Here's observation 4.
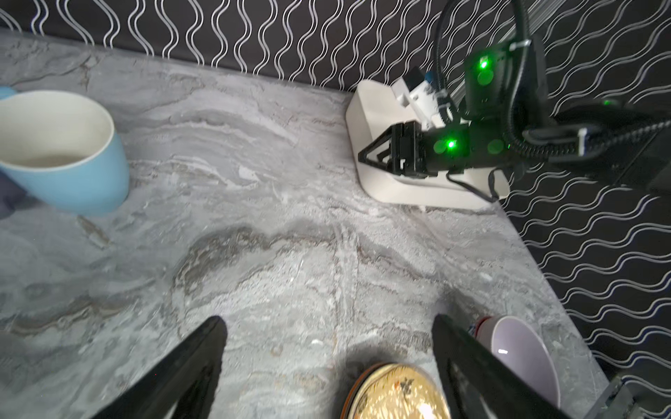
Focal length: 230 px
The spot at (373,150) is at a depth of 359 mm.
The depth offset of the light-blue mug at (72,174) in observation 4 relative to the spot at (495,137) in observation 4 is -67 mm.
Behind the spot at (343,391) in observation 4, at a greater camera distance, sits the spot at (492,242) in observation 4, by 256 mm.
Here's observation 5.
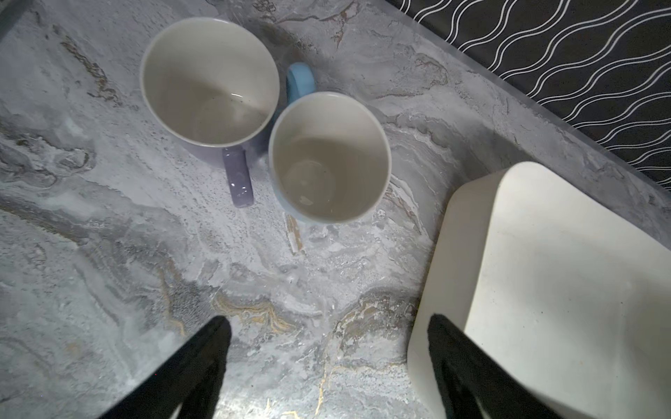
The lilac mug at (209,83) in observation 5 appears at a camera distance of 223 mm.
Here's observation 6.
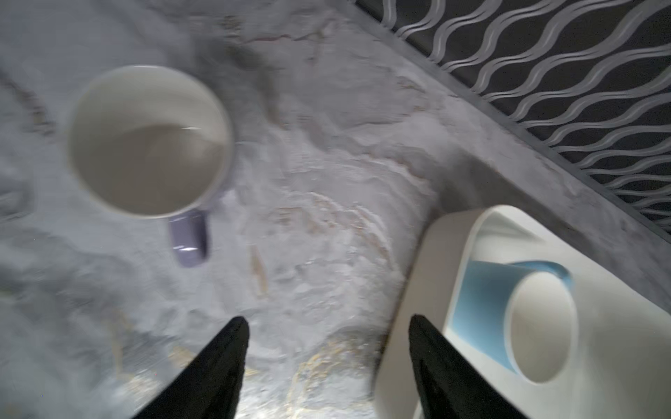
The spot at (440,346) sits 65 mm from the camera.
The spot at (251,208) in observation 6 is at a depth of 235 mm.
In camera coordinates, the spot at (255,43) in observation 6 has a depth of 248 mm.
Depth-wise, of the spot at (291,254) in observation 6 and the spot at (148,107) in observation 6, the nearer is the spot at (148,107) in observation 6.
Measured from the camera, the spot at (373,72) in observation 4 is 613 mm away.
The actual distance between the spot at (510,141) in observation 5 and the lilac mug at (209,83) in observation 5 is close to 391 mm.
